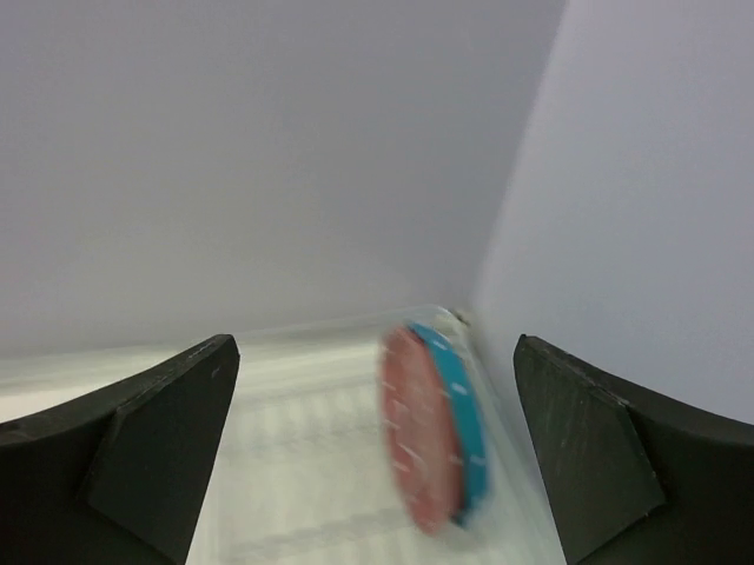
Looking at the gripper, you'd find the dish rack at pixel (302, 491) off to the left in this shot.
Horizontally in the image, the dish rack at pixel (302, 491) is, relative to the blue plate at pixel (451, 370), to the left.
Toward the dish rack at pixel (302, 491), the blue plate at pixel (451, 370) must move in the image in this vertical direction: down.
